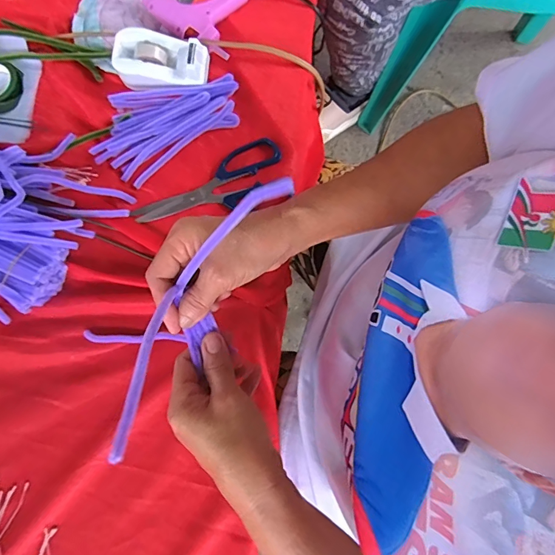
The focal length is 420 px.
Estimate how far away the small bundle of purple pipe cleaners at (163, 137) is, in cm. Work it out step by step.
Opposite edges: (95, 161), (231, 74)
True span ≈ 17.8 cm
Span in the image = √((231 - 95)² + (161 - 74)²) = 161 px
Distance from the camera = focal length × true span / span in the image = 420 × 17.8 / 161 = 46.4 cm
